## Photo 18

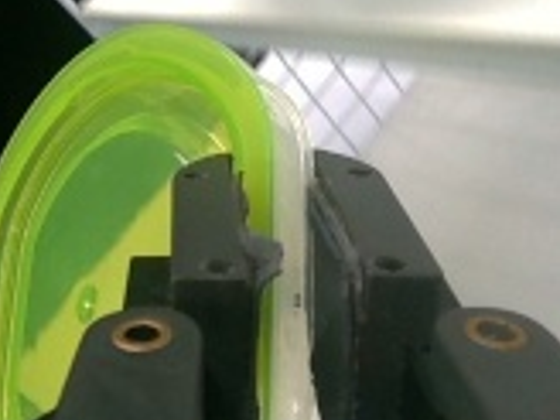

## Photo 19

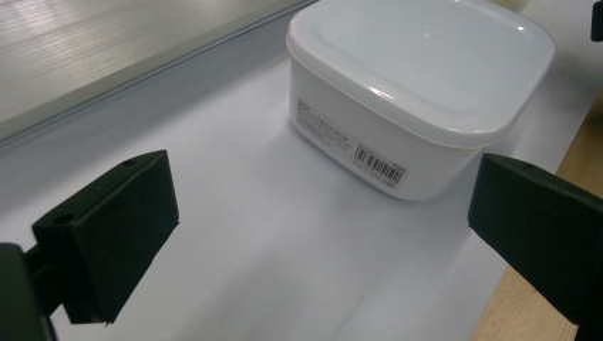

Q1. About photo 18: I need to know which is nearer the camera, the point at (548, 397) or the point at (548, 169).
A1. The point at (548, 397)

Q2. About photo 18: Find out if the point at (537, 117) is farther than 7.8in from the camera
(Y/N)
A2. Y

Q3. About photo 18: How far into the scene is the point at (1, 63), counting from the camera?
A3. 40.6in

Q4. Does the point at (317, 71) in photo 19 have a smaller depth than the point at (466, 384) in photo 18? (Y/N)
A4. N

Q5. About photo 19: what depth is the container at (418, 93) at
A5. 5.2in

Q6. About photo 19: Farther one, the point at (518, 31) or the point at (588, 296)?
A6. The point at (518, 31)

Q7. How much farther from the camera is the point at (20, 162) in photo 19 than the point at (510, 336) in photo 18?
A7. 3.6in

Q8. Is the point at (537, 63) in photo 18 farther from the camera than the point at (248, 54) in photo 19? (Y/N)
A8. N

